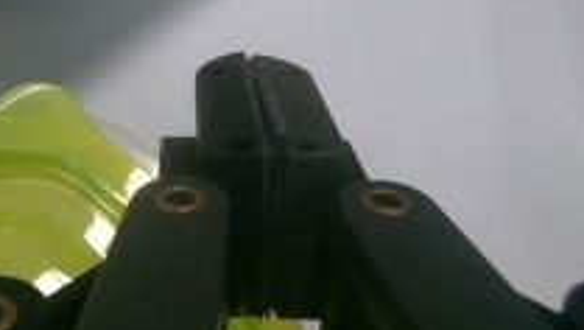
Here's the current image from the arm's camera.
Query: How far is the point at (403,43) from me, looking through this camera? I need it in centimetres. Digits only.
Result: 19.9
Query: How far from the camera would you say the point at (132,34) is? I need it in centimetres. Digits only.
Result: 18.0
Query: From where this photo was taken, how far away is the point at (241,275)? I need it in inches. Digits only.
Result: 3.4
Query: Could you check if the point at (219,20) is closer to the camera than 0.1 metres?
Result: No.
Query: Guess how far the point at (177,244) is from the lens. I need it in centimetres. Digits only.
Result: 6.9
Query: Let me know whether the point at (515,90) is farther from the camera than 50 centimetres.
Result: No.
